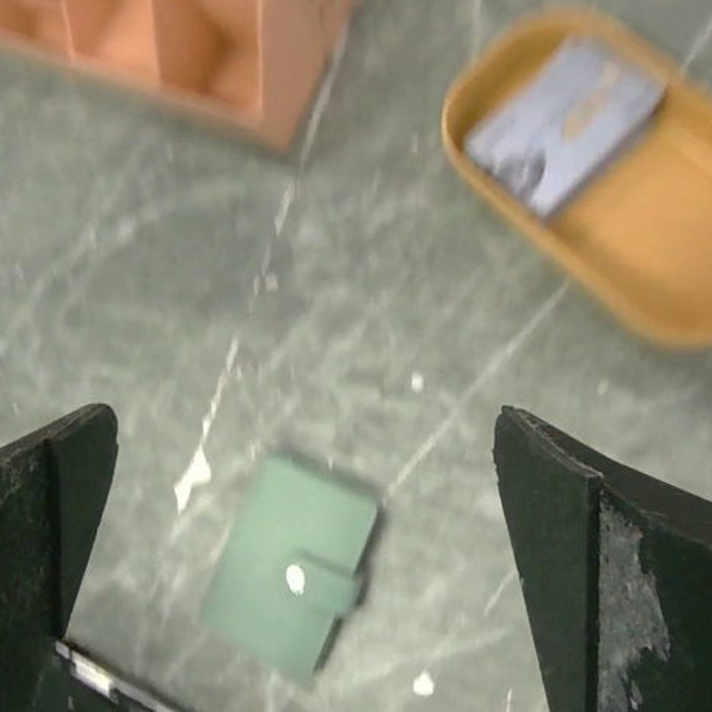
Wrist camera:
The width of the pale grey-white credit card at x=574, y=117 is 6 cm.
The length of the pale grey-white credit card at x=574, y=117 is about 9 cm.
The camera depth at the orange tray at x=691, y=235 is 34 cm.
